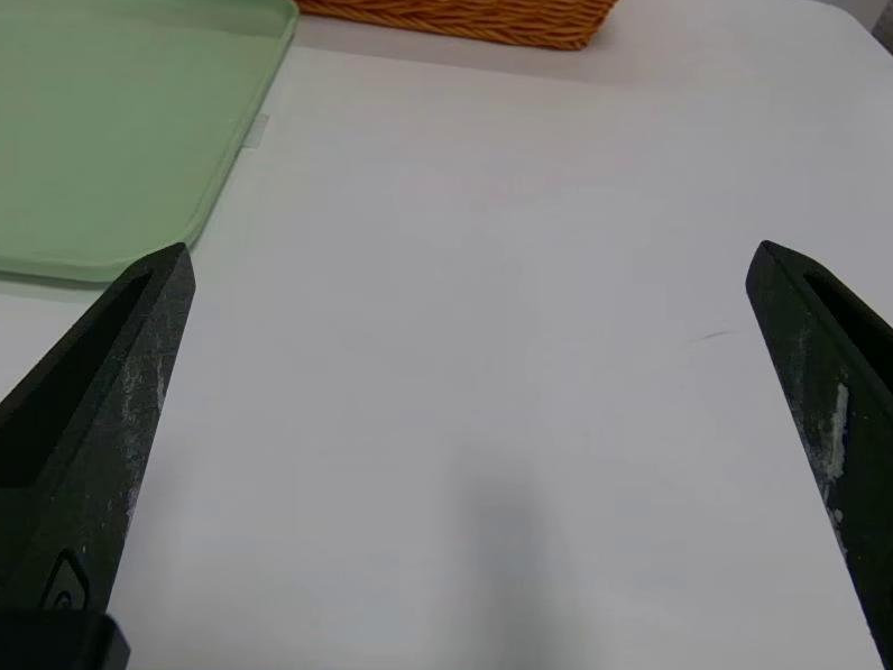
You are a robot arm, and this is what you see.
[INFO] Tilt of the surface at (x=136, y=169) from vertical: 90 degrees
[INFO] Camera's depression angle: 45 degrees
